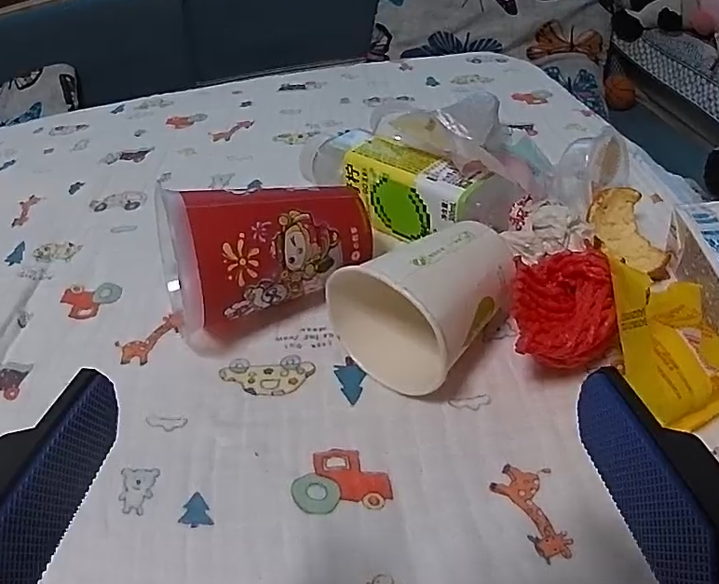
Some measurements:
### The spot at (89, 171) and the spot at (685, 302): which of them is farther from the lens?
The spot at (89, 171)

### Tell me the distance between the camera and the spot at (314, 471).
256 millimeters

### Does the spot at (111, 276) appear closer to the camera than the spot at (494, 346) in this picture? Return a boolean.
False

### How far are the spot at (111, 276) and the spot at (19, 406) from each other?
122 millimeters

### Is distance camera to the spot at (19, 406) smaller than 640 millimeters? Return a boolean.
True

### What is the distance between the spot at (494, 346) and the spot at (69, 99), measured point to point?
1309 millimeters

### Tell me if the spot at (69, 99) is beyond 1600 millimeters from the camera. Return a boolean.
False

